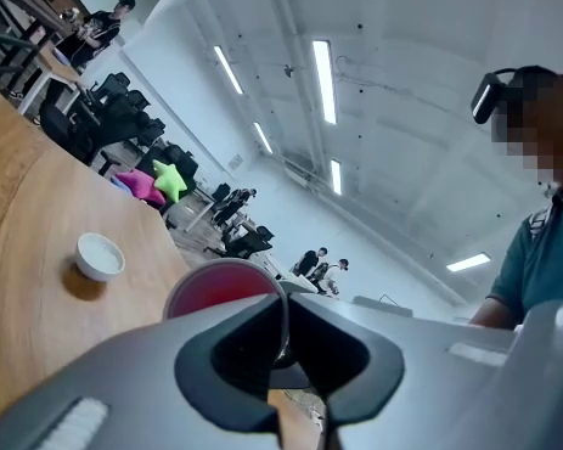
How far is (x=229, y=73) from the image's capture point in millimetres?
3137

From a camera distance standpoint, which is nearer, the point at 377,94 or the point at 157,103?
the point at 377,94

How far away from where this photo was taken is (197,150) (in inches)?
207.11

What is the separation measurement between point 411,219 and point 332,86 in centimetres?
409.3

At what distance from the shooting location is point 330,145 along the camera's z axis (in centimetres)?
428.4

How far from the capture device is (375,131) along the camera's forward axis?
9.748 feet

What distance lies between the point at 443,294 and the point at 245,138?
25.555 ft

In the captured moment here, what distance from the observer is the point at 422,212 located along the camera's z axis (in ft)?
12.32

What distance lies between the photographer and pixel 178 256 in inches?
24.50

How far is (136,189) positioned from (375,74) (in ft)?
10.54

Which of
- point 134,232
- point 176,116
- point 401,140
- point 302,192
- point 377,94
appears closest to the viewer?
point 134,232

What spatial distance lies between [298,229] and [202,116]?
176.38 inches

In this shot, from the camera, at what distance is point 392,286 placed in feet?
14.00

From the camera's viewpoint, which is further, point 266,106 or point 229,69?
point 266,106

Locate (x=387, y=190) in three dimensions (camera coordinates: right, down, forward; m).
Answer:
(2.657, -0.833, 4.128)

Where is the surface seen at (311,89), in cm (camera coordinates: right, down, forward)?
(59.1, -262.7, 295.6)

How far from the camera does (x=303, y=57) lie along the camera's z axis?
92.86 inches

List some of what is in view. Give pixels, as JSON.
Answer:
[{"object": "small bowl", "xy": [100, 256]}]
